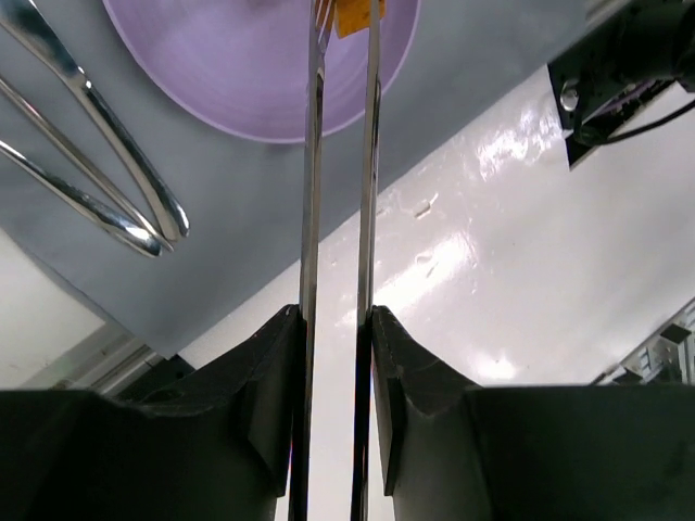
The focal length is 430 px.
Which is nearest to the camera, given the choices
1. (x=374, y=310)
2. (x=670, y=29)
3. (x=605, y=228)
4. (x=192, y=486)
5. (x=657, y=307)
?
(x=192, y=486)

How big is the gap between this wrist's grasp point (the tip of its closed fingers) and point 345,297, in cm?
22.9

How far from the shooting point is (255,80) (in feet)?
0.92

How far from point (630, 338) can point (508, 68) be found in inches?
17.97

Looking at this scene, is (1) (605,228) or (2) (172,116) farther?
(1) (605,228)

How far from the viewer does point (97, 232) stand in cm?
27.6

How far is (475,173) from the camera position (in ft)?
1.28

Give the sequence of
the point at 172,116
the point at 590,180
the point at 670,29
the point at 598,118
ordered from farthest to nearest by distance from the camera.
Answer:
1. the point at 590,180
2. the point at 598,118
3. the point at 670,29
4. the point at 172,116

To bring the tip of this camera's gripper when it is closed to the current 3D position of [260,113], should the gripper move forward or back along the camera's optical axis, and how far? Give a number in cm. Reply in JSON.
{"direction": "forward", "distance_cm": 13.3}

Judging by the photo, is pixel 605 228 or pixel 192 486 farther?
pixel 605 228

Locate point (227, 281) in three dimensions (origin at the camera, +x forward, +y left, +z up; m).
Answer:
(0.325, 0.094, -0.011)

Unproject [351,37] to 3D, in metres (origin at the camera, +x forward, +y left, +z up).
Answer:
(0.293, -0.001, 0.159)

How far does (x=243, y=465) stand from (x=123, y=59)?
269 mm

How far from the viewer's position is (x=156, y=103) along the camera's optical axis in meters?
0.27

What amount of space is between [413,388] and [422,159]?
30.9 cm

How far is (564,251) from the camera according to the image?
1.581 ft

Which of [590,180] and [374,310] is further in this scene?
[590,180]

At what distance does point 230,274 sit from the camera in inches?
12.77

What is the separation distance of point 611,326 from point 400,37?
1.624ft

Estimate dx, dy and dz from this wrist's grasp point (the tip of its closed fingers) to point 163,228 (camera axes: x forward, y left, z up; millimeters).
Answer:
(143, 123, 43)

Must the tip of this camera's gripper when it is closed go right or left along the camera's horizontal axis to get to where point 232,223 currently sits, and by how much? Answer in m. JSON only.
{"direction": "left", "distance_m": 0.080}

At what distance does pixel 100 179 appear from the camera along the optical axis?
0.27m

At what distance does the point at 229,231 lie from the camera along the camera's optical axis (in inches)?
12.32

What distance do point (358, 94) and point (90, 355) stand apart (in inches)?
10.60

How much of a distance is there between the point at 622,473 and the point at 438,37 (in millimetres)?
356

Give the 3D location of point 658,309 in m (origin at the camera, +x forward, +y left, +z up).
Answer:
(0.615, -0.451, -0.063)

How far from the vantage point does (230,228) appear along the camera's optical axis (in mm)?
312
